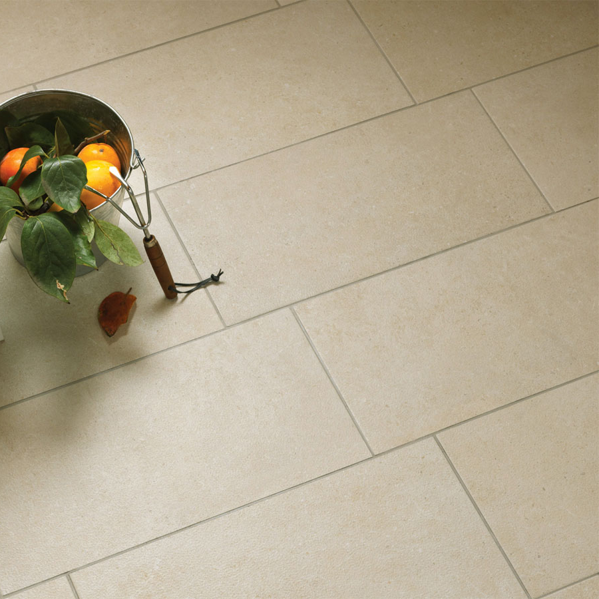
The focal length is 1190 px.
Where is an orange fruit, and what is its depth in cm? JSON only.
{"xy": [98, 183], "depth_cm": 187.4}
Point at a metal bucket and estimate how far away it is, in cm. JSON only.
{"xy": [98, 126], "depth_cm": 196.8}
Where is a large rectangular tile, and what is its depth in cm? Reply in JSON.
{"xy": [148, 448], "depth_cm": 197.8}
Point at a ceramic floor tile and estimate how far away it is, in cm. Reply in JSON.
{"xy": [14, 368], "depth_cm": 202.3}
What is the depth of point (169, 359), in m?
2.041
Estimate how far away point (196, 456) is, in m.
1.977
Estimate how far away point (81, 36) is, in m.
2.303
